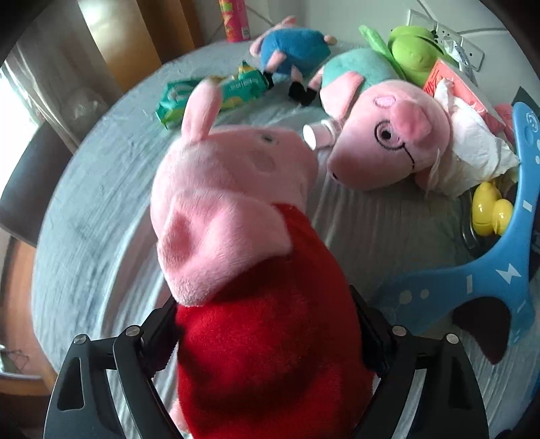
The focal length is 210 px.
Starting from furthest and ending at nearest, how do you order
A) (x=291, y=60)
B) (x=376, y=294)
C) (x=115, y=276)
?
(x=291, y=60) → (x=115, y=276) → (x=376, y=294)

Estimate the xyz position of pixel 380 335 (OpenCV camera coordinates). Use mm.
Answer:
(45, 41, 66)

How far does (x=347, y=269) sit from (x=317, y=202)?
6.2cm

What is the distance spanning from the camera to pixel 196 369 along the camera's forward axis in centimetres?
6.2

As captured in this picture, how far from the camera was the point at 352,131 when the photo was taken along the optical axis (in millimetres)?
143

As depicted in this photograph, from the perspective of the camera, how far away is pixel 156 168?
0.686ft

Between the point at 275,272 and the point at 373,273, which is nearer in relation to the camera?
the point at 275,272

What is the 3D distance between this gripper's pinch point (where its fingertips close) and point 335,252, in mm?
63

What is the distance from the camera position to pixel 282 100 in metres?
0.24

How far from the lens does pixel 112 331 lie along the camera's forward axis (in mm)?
143

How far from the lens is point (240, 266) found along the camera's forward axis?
0.222 ft

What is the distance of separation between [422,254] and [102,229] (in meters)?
0.33

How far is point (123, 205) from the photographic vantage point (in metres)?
0.20

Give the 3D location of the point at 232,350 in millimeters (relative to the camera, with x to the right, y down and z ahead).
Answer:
(-12, 40, 61)

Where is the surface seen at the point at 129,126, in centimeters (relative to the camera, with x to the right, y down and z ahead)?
(-23.0, -17.5, 25.9)

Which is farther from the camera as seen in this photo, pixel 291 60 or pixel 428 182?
pixel 291 60

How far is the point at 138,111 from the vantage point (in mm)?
275

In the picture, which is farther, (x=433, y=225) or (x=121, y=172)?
(x=121, y=172)

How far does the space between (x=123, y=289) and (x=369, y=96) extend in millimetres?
280

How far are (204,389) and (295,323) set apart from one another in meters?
0.04

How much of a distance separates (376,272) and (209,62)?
478 millimetres

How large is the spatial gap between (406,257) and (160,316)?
7.18 inches

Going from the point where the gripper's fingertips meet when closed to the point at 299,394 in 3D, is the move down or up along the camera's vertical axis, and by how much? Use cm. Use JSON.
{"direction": "down", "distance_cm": 1.8}

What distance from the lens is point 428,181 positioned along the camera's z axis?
143 millimetres

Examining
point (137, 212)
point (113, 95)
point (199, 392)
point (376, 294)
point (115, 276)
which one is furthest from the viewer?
point (113, 95)

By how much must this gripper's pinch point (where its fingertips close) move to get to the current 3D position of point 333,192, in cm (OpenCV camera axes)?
(6.0, -6.9, 4.6)

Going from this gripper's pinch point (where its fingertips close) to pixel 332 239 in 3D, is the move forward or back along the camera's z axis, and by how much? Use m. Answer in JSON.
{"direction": "forward", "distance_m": 0.031}
